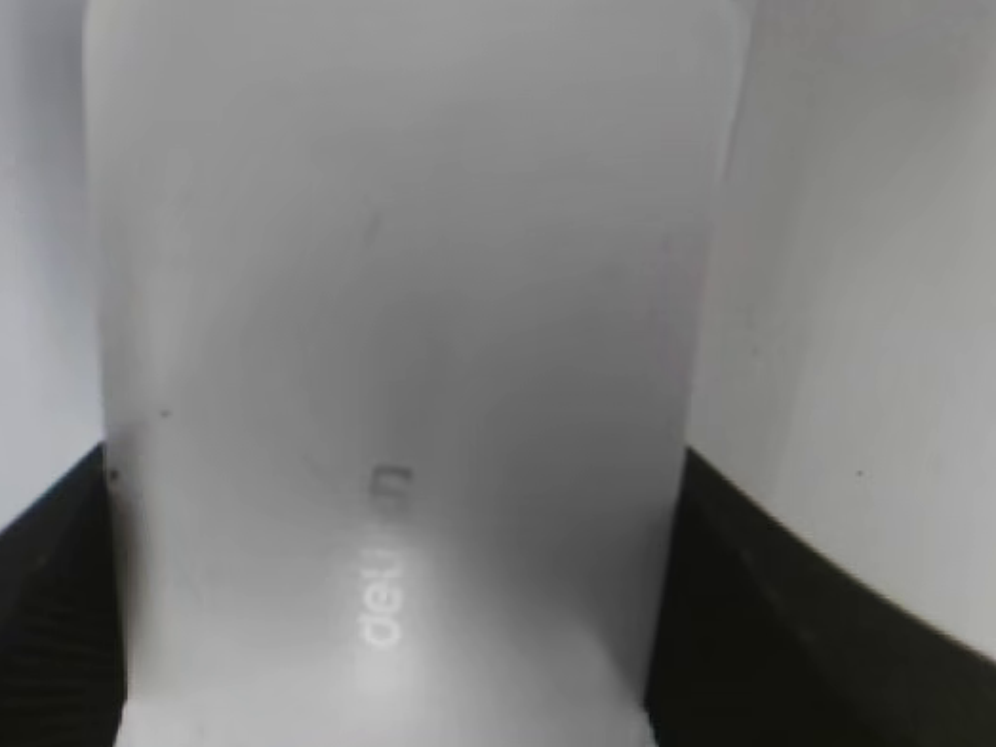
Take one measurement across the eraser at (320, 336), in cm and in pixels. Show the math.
Real size ≈ 5.9 cm
Edges: (101, 336), (696, 336)
Size in pixels = 696 − 101 = 595 px
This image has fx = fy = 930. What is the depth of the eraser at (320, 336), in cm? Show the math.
Distance = focal length × real size / size in pixels = 930 × 5.9 / 595 = 9.2 cm
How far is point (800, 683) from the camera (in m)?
0.070
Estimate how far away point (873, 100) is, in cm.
13.3
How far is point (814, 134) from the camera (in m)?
0.135
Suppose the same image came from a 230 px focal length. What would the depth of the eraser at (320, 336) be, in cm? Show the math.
Distance = focal length × real size / size in pixels = 230 × 5.9 / 595 = 2.3 cm
